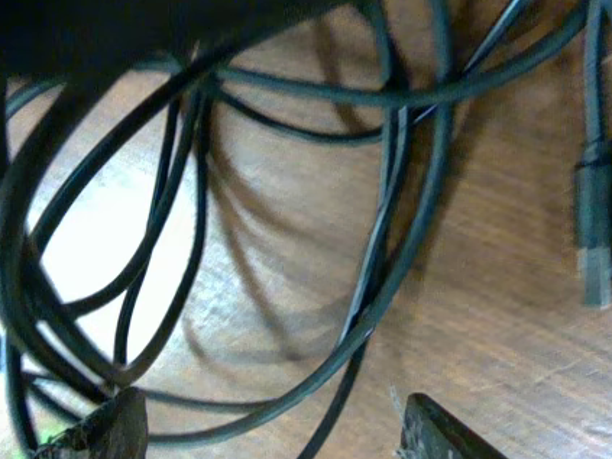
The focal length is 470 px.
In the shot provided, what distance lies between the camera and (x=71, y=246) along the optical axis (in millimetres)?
189

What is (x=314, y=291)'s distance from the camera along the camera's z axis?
0.139 metres

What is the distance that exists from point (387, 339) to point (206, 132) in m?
0.084

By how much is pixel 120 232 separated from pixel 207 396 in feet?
0.226

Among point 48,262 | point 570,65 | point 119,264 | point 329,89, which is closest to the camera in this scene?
point 570,65

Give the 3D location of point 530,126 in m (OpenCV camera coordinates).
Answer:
(0.050, -0.023, 0.108)

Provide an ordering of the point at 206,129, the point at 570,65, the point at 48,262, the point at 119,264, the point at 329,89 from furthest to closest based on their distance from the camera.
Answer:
the point at 48,262 > the point at 119,264 > the point at 206,129 > the point at 329,89 > the point at 570,65

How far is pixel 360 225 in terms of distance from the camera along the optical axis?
13.0cm

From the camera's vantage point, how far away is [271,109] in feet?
0.451

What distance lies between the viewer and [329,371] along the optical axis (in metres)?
0.134

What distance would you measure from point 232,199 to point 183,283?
1.48 inches

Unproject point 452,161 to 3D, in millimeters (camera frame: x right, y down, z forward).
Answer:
(35, -17, 117)

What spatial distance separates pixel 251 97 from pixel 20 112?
0.383 ft

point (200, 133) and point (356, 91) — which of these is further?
point (200, 133)

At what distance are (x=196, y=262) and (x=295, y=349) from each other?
4.5cm

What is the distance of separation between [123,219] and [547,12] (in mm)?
145

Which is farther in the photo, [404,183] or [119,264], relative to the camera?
[119,264]

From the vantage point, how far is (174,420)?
0.575 ft

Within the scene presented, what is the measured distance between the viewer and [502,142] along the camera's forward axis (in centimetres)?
11.1

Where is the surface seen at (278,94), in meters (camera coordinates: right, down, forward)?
(-0.008, -0.039, 0.136)

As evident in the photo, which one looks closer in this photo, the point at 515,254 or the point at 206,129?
the point at 515,254

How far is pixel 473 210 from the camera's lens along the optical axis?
116 mm

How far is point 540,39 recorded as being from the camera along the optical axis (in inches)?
4.10
